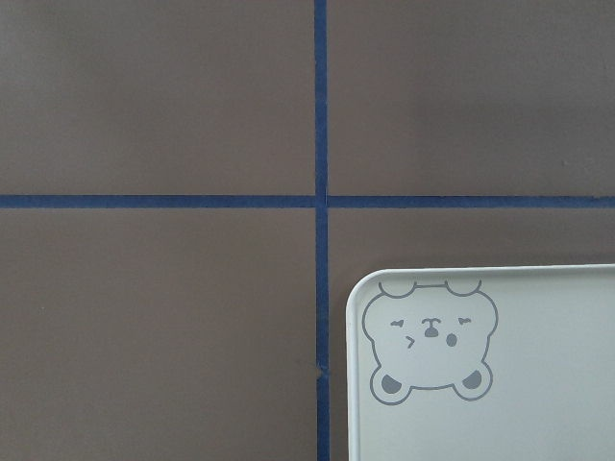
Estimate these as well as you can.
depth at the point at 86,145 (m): 0.342
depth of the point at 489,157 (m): 0.371
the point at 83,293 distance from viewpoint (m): 0.341
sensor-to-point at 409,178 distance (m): 0.365
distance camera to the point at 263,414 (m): 0.352
